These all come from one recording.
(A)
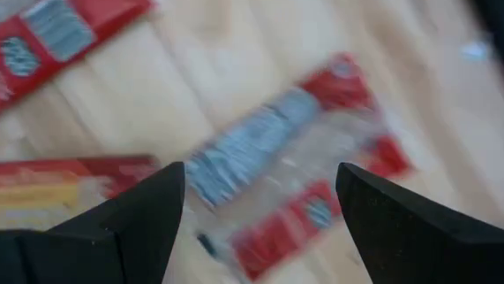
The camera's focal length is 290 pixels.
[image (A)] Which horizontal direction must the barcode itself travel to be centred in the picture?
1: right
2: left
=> 1
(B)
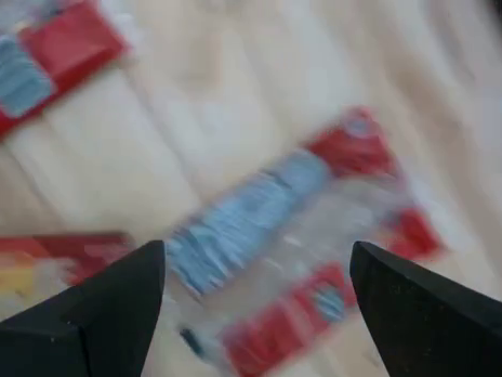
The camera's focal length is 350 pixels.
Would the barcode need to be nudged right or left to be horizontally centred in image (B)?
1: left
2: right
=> 2
